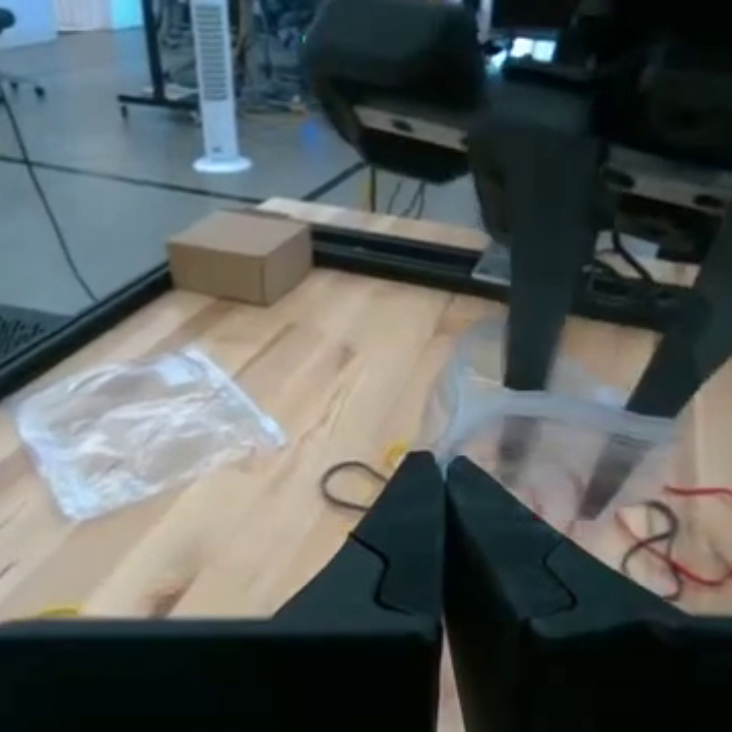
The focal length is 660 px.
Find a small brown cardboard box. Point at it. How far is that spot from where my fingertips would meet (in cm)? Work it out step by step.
Where the fingertips would meet: at (436, 487), depth ~ 11.0 cm
Small brown cardboard box: at (240, 255), depth ~ 62.2 cm
Forward = object depth - fingertip depth = 62.2 - 11.0 = 51.2 cm
Right of the fingertips ~ -13.7 cm
Down from the fingertips ~ -13.0 cm
Total distance = sqrt(forward**2 + right**2 + down**2) = sqrt(51.2**2 + (-13.7)**2 + (-13.0)**2) = 54.6 cm
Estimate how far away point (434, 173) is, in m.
0.202
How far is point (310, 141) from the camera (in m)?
4.149
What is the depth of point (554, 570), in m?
0.066
